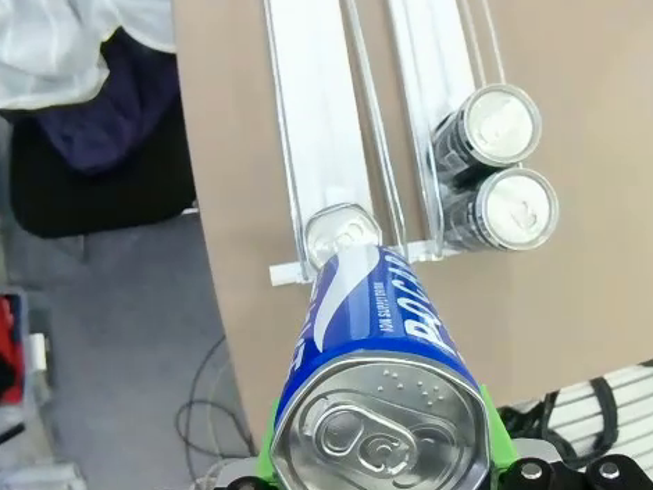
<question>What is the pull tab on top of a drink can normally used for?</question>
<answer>It is normally used to open the can so that someone can drink from it.</answer>
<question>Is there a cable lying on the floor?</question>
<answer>Yes, a thin dark cable is lying on the grey floor.</answer>
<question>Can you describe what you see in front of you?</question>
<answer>My green-edged gripper is holding a blue drink can over a brown tabletop, where more cans sit by two white rails with clear sides, and a black seat with clothes on it stands nearby.</answer>
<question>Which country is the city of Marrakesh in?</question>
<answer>Marrakesh is in Morocco.</answer>
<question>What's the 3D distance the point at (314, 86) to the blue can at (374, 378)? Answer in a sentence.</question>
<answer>The 3D distance between the point at (314, 86) and the blue can at (374, 378) comes to 38.5 centimeters.</answer>
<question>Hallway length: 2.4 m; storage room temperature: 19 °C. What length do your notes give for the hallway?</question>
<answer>2.4 m</answer>
